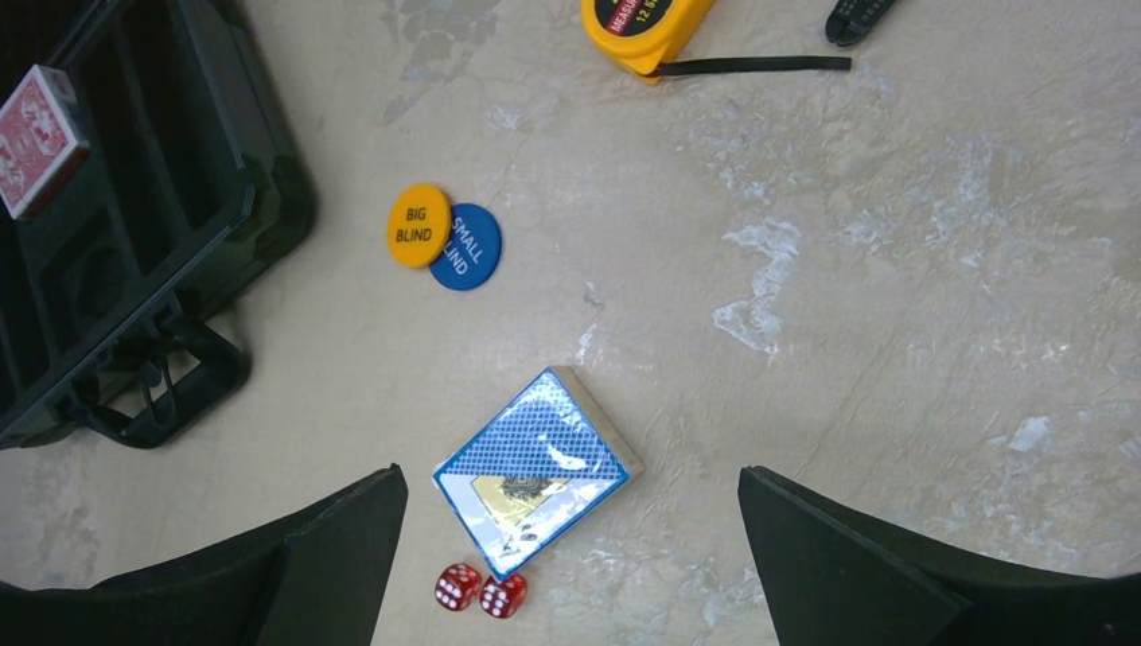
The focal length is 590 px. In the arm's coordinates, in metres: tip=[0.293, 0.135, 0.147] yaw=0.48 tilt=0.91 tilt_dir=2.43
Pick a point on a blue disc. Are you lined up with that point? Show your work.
Blue disc: pixel (464, 263)
Going straight down, the gripper lands at: (701, 430)
Error right in the picture ~ -0.127 m
Error up in the picture ~ 0.089 m
Picture right, in the arm's axes = (cos(yaw), sin(yaw)) = (cos(0.48), sin(0.48)) = (0.887, 0.462)
Picture up, in the arm's axes = (-sin(yaw), cos(yaw)) = (-0.462, 0.887)
Move = error right * picture right + error up * picture up = -0.127 * (0.887, 0.462) + 0.089 * (-0.462, 0.887) = (-0.154, 0.020) m
Target = tip + move = (0.293, 0.135) + (-0.154, 0.020) = (0.139, 0.155) m
Length of the move = sqrt((-0.154)**2 + 0.020**2) = 0.155 m
Lined up (within 0.02 m)? 0.155 >= 0.02, so no
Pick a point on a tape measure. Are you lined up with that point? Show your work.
Tape measure: pixel (639, 30)
Going straight down, the gripper lands at: (701, 430)
Error right in the picture ~ -0.017 m
Error up in the picture ~ 0.185 m
Picture right, in the arm's axes = (cos(yaw), sin(yaw)) = (cos(0.48), sin(0.48)) = (0.887, 0.462)
Picture up, in the arm's axes = (-sin(yaw), cos(yaw)) = (-0.462, 0.887)
Move = error right * picture right + error up * picture up = -0.017 * (0.887, 0.462) + 0.185 * (-0.462, 0.887) = (-0.101, 0.156) m
Target = tip + move = (0.293, 0.135) + (-0.101, 0.156) = (0.192, 0.291) m
Length of the move = sqrt((-0.101)**2 + 0.156**2) = 0.186 m
Lined up (within 0.02 m)? 0.186 >= 0.02, so no
